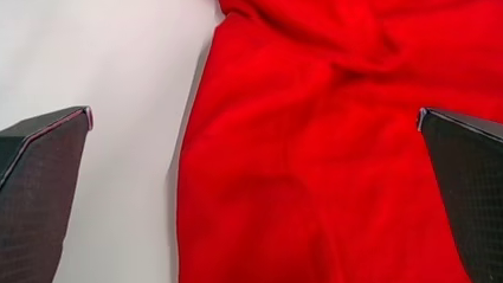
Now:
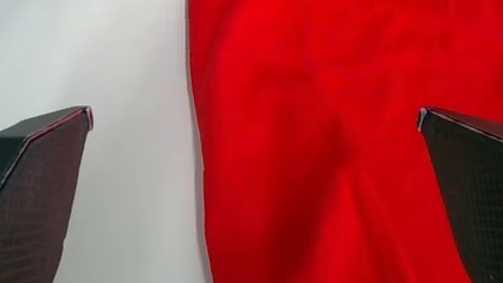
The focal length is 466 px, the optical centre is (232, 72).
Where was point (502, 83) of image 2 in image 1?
hidden
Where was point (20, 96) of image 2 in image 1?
hidden
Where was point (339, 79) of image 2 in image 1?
[334, 184]
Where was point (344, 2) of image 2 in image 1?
[348, 101]
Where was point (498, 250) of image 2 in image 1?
on the gripper
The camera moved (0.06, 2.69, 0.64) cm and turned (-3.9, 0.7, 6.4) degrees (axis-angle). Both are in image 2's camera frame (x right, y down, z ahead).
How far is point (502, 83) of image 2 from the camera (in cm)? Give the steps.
Same point in image 1: hidden, so can't triangulate
Depth by eye ≈ 20.5 cm
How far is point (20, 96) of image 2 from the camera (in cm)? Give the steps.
Same point in image 1: hidden, so can't triangulate
Depth by eye ≈ 19.7 cm
